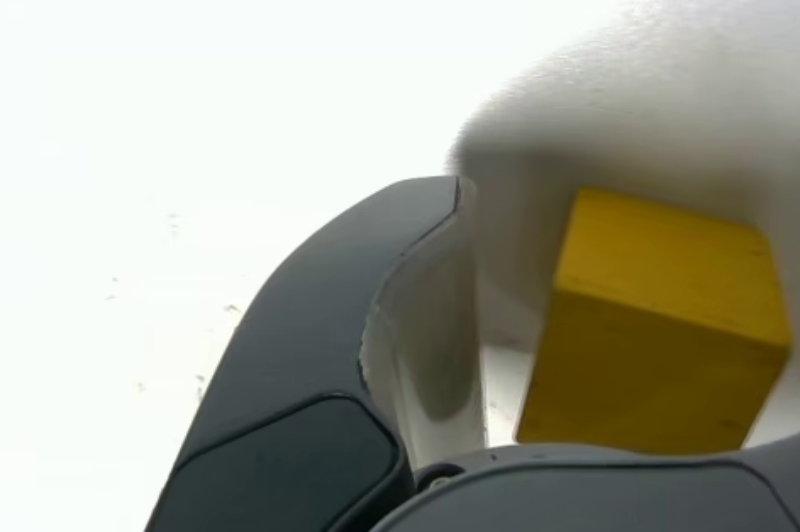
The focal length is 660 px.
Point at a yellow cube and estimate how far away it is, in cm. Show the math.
Pixel: (658, 329)
Opposite edges: (547, 312), (783, 369)
Apparent size = √((783 - 547)² + (369 - 312)²) = 243 px
Actual size ≈ 4.0 cm
Distance from the camera = focal length × actual size / apparent size = 660 × 4.0 / 243 = 10.9 cm
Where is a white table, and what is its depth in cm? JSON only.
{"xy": [185, 92], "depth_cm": 15.9}
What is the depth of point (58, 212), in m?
0.19
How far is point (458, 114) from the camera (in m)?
0.14
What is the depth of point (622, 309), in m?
0.11
